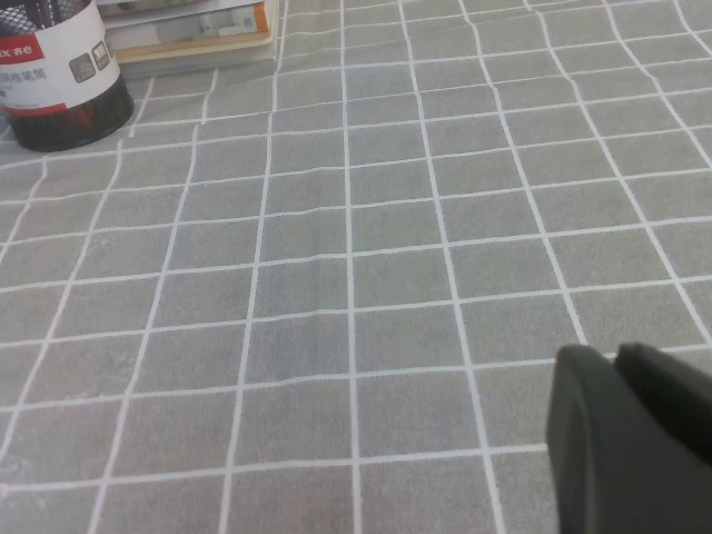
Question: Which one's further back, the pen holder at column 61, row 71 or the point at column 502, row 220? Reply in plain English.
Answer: Looks like the pen holder at column 61, row 71.

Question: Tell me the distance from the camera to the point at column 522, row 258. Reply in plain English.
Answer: The camera is 321 millimetres from the point at column 522, row 258.

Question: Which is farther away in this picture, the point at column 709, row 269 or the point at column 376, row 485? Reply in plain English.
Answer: The point at column 709, row 269 lies farther out.

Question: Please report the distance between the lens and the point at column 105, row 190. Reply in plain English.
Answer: Somewhere near 411 millimetres.

